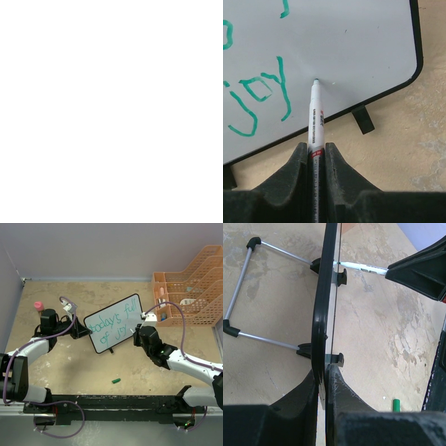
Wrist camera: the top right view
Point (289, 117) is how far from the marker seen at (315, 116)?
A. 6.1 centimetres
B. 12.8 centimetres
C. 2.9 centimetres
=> A.
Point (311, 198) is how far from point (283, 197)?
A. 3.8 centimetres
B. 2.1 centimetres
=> A.
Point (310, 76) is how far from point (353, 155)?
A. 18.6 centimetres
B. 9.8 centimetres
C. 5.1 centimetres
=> B.
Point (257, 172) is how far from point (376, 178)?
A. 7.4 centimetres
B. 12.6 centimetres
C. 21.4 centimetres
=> B.
